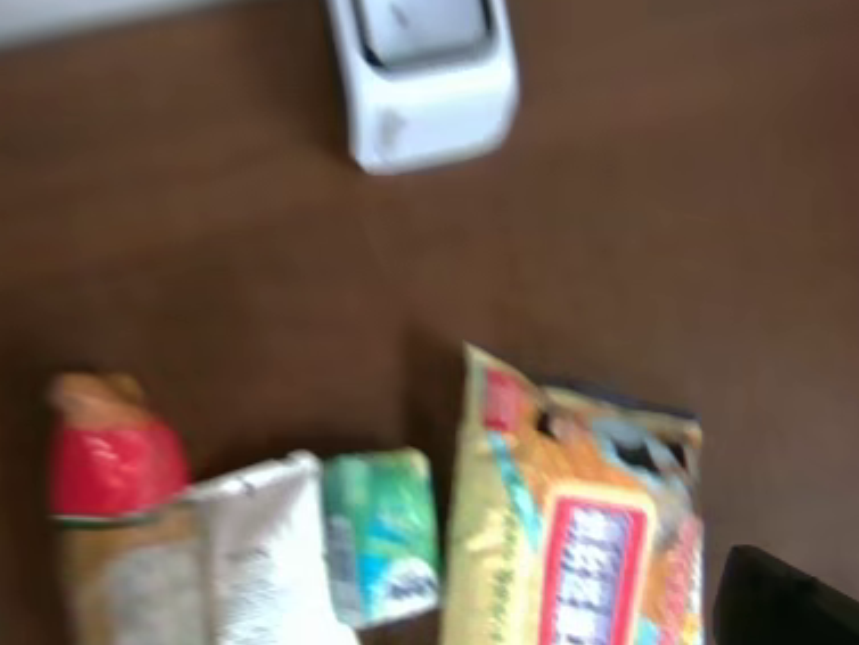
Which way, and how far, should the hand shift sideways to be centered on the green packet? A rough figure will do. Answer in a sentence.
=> The lateral shift required before the jaws line up with the green packet is 1 centimetre right.
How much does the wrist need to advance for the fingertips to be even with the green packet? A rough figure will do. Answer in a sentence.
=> Depth-wise, along the approach, the green packet lies in front of the fingers by 21 centimetres.
